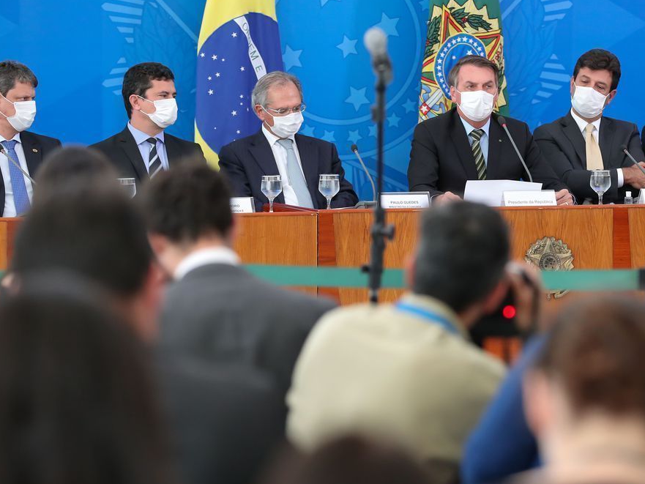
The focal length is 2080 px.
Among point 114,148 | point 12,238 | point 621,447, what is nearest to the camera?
point 621,447

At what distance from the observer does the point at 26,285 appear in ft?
5.64

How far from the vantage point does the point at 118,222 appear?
2.51 m

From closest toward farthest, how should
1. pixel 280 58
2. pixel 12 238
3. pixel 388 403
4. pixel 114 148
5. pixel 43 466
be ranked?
pixel 43 466, pixel 388 403, pixel 12 238, pixel 114 148, pixel 280 58

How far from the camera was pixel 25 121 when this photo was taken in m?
10.4

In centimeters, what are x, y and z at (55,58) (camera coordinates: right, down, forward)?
(-159, -109, 1243)

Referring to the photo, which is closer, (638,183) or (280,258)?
(280,258)

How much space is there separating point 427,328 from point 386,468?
2.18m

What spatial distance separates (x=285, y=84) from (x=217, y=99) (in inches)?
59.3

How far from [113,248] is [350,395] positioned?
97cm

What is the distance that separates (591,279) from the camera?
7.51m

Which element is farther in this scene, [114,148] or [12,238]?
[114,148]

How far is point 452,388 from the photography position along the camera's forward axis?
337 cm

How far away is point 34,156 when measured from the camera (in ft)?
34.4

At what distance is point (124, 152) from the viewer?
1049 cm

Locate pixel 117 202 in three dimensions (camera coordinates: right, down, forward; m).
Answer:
(-0.25, -0.05, 2.50)

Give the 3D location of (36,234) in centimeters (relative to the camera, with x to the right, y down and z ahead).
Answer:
(-35, -1, 254)

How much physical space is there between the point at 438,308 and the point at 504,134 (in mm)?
7457

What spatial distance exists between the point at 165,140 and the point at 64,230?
844cm

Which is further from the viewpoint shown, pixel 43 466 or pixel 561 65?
pixel 561 65

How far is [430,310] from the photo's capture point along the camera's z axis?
3663mm

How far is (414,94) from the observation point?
13206mm

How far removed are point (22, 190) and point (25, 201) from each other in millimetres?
151
